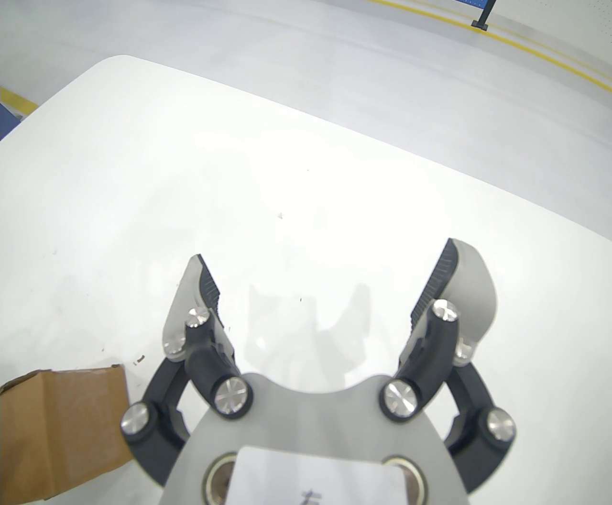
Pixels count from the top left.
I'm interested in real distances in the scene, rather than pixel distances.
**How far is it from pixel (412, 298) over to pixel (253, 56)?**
1.98 m

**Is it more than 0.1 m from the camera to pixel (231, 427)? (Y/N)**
N

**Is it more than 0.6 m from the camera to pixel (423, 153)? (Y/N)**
Y

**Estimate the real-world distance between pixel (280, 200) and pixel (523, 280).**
0.31 m

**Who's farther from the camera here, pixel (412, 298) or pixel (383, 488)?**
pixel (412, 298)

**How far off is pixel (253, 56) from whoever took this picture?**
1.57 m

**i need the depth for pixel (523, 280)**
0.27 m

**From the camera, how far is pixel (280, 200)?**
0.30 m

